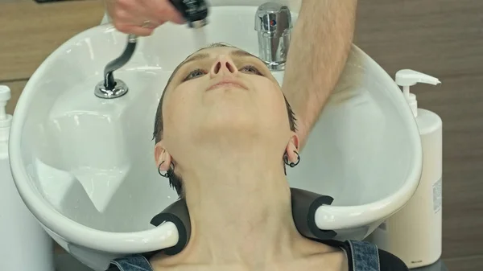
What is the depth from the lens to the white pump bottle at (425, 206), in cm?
157.6
